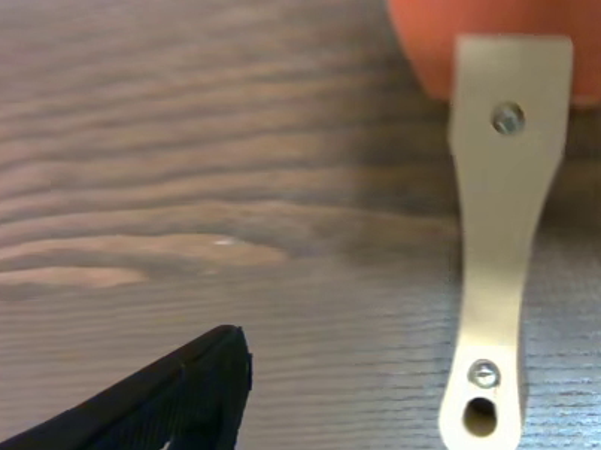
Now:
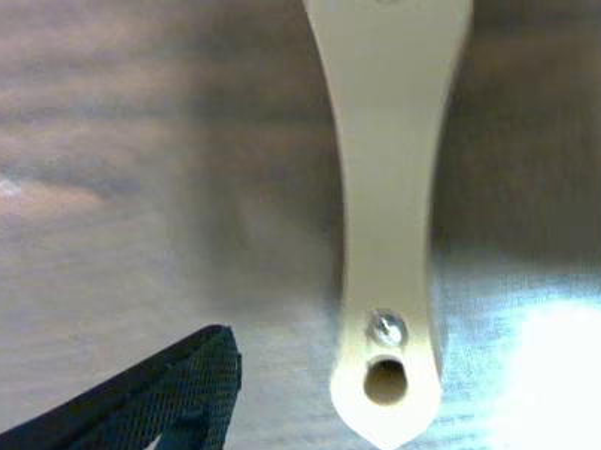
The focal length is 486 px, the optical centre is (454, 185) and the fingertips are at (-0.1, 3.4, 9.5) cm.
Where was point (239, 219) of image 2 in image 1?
[381, 282]
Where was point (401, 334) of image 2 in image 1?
[495, 380]
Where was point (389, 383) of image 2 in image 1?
[485, 421]
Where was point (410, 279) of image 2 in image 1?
[506, 338]
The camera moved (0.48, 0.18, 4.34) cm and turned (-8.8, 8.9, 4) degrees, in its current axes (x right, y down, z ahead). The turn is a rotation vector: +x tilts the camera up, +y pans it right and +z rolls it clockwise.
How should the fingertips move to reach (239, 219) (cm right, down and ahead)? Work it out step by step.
In image 1: (381, 282)
Lens distortion: small
With the camera's turn undone = (381, 282) rotated by (8.8, -8.9, -4) degrees = (308, 216)
Disparity in x = 308 - 239 = 69 px
Pixels from centre = 308 - 454 = -146 px
Depth = (focal length · move right - pixels from centre · move ahead) / disparity = (486 · 0.48 - (-146) · 4.34) / 69 = (233.28 - (-633.64)) / 69 = 866.92 / 69 = 12.6 cm
Right of the camera = (x - centre x) · depth / focal length = (239 - 454) · 12.6 / 486 = -5.6 cm
Down from the camera = (y - centre y) · depth / focal length = (219 - 185) · 12.6 / 486 = 0.9 cm
Offset = (right, down, depth) - fingertips = (-5.6, 0.9, 12.6) - (-0.1, 3.4, 9.5) = (-5.5, -2.5, 3.1) cm
Would closing now pinch that exact spot? no
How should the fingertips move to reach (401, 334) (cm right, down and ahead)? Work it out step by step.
In image 1: (495, 380)
Lens distortion: small
With the camera's turn undone = (495, 380) rotated by (8.8, -8.9, -4) degrees = (429, 297)
Disparity in y = 297 - 334 = -37 px
Pixels from centre = 297 - 185 = 112 px
Depth = (focal length · move down - pixels from centre · move ahead) / disparity = (486 · 0.18 - 112 · 4.34) / (-37) = (87.48 - 486.08) / (-37) = -398.6 / (-37) = 10.8 cm
Right of the camera = (x - centre x) · depth / focal length = (401 - 454) · 10.8 / 486 = -1.2 cm
Down from the camera = (y - centre y) · depth / focal length = (334 - 185) · 10.8 / 486 = 3.3 cm
Offset = (right, down, depth) - fingertips = (-1.2, 3.3, 10.8) - (-0.1, 3.4, 9.5) = (-1.1, -0.1, 1.3) cm
Would closing now pinch that exact spot? maybe
